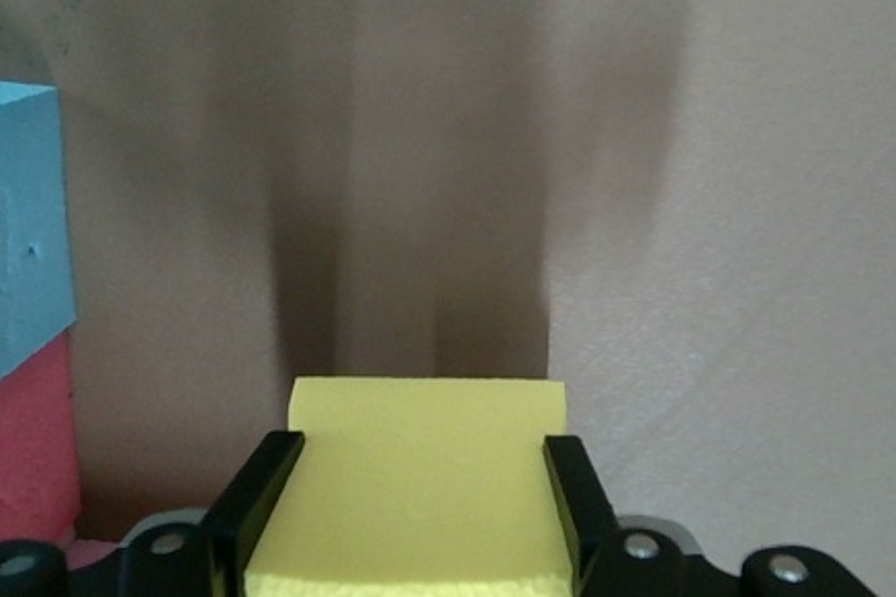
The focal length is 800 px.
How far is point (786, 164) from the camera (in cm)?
17.7
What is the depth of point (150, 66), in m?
0.181
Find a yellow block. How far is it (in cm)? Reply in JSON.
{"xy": [410, 561], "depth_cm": 12.8}
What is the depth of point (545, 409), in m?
0.165
